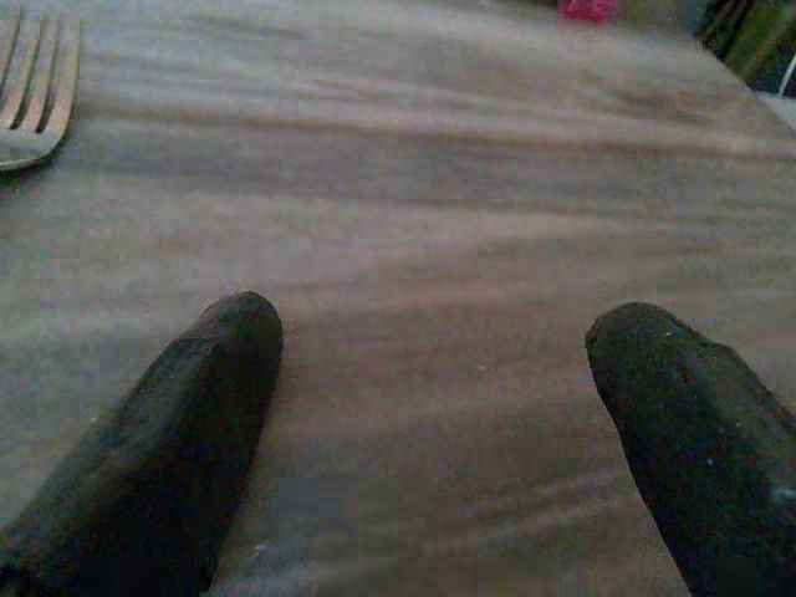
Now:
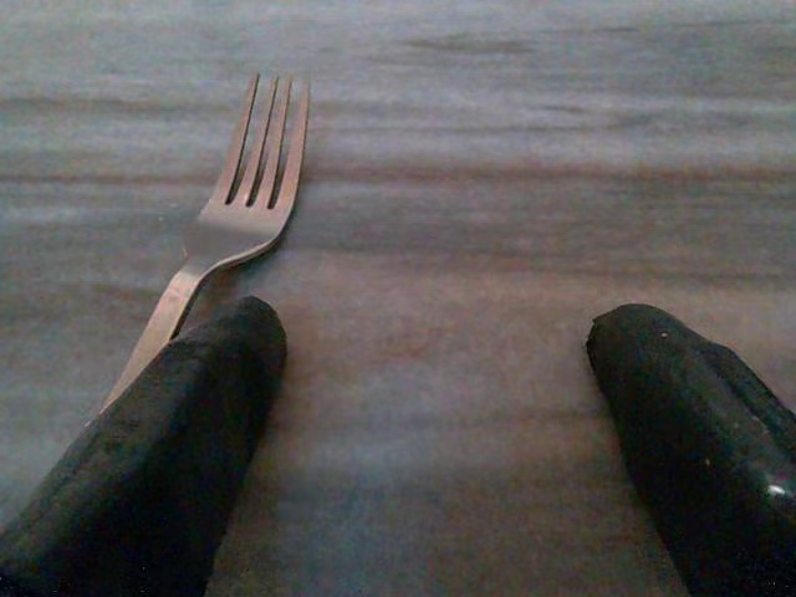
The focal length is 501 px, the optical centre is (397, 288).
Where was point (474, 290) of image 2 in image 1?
[243, 205]
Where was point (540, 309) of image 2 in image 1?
[299, 219]
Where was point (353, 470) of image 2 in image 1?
[123, 335]
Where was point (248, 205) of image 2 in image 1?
[12, 128]
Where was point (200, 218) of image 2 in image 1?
out of view
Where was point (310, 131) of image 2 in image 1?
[85, 75]
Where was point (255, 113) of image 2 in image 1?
[18, 52]
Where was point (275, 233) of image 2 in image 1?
[43, 152]
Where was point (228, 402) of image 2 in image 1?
on the gripper
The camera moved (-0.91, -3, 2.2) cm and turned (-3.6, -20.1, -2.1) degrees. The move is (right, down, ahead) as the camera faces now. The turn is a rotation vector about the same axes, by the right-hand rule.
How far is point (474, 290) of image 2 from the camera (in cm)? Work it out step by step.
Match in image 1: (243, 205)
Lens distortion: small
Corrected for the turn = (243, 205) rotated by (3.6, 20.1, 2.1) degrees = (426, 174)
Parallax in y = 174 − 290 = -116 px
Pixels from centre = 174 − 288 = -114 px
Depth = (focal length × move down − pixels from centre × move ahead) / parallax = (501 × (-3) − (-114) × 2.2) / (-116) = (-1503 − (-250.8)) / (-116) = -1252.2 / (-116) = 10.8 cm
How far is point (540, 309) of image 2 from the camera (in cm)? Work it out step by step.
Match in image 1: (299, 219)
Lens distortion: small
Corrected for the turn = (299, 219) rotated by (3.6, 20.1, 2.1) degrees = (480, 186)
Parallax in y = 186 − 309 = -123 px
Pixels from centre = 186 − 288 = -102 px
Depth = (focal length × move down − pixels from centre × move ahead) / parallax = (501 × (-3) − (-102) × 2.2) / (-123) = (-1503 − (-224.4)) / (-123) = -1278.6 / (-123) = 10.4 cm
